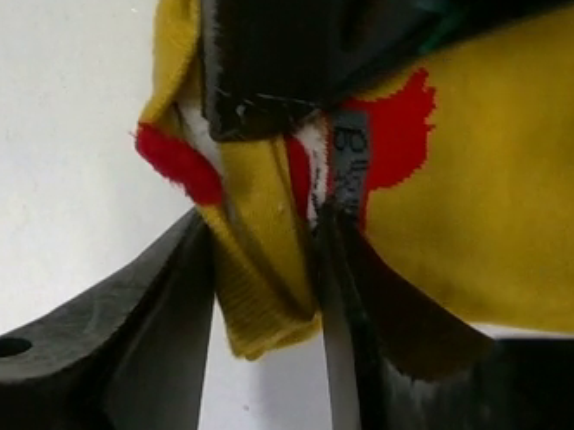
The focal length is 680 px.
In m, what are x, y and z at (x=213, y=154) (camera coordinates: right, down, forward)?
(-0.015, -0.013, 0.141)

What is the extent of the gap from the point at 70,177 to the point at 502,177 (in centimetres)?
10.1

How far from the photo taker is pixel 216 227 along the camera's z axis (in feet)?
0.464

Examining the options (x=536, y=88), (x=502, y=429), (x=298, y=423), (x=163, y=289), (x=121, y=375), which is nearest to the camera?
(x=502, y=429)

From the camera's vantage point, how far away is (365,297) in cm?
9.5

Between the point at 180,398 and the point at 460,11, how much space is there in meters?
0.076

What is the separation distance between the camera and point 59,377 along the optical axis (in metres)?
0.063

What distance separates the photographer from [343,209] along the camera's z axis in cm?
14.5

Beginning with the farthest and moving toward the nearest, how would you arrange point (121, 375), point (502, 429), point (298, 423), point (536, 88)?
point (298, 423), point (536, 88), point (121, 375), point (502, 429)

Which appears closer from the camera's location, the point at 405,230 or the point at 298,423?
the point at 405,230

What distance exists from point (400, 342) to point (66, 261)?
118 millimetres

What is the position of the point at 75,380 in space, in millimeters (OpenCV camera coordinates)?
(-19, 15, 63)

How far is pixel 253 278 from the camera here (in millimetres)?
145

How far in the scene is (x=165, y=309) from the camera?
0.098 meters

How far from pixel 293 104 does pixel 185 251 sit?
0.033 metres

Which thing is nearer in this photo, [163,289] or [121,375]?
[121,375]

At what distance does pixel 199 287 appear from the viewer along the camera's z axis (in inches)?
5.07

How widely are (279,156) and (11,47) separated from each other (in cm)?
6.9

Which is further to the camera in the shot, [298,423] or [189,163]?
[298,423]

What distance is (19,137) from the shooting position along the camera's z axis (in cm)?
16.2

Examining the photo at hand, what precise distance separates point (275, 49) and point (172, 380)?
5.3 cm

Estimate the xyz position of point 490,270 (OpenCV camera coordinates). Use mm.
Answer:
(45, 12, 153)

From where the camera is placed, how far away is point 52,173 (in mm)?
165
